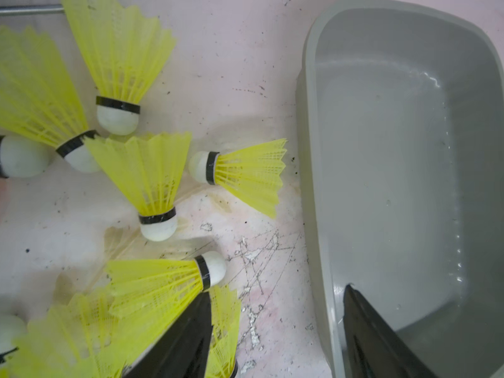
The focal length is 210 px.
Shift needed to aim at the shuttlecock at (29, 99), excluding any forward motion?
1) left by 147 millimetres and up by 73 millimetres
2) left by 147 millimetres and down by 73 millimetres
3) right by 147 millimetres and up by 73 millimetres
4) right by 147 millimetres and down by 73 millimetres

1)

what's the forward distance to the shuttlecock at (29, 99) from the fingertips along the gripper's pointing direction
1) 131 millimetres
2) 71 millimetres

2)

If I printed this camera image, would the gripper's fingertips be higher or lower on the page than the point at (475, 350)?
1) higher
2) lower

1)

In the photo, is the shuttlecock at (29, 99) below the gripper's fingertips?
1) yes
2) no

2)

